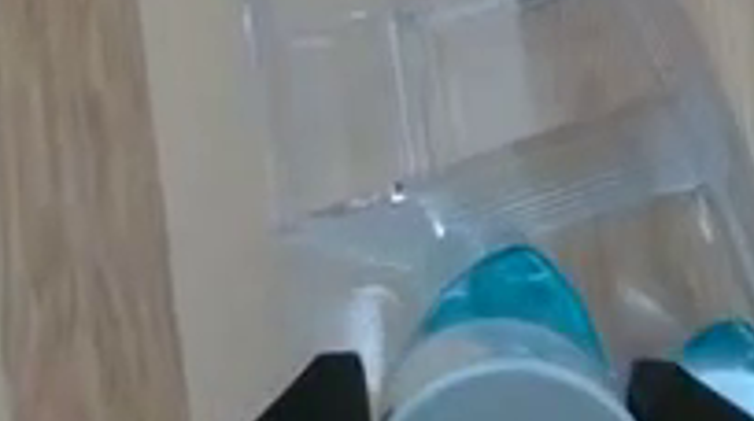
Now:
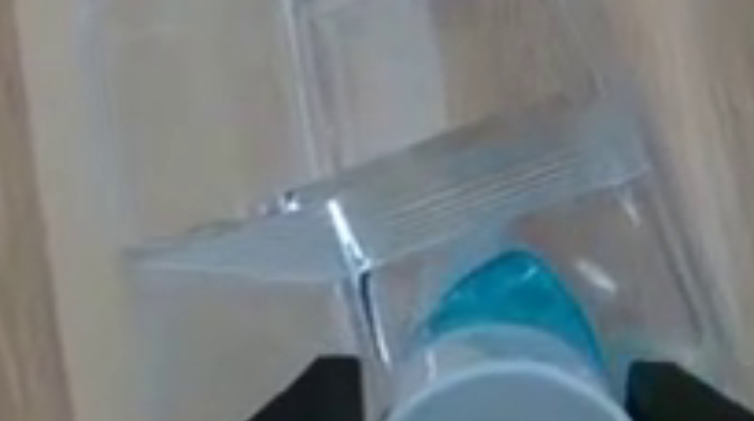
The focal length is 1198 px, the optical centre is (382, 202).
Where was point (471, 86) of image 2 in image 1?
[557, 97]
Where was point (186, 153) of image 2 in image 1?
[295, 149]
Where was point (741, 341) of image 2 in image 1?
out of view
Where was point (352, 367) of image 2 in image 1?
on the gripper
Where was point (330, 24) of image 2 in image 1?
[428, 37]
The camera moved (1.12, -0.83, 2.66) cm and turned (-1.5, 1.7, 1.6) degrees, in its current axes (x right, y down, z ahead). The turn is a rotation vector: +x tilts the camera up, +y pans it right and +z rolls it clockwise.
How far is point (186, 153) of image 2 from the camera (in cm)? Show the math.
In image 1: (295, 149)
Lens distortion: small
Without the rotation = (295, 149) rotated by (1.5, -1.7, -1.6) degrees = (257, 120)
Disparity in x = 257 − 186 = 71 px
Pixels from centre = 257 − 382 = -125 px
Depth = (focal length × move right − pixels from centre × move ahead) / disparity = (1198 × 1.12 − (-125) × 2.66) / 71 = (1341.76 − (-332.5)) / 71 = 1674.26 / 71 = 23.6 cm
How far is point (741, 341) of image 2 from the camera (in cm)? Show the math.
In image 1: out of view, so can't triangulate
Depth ≈ 20.8 cm
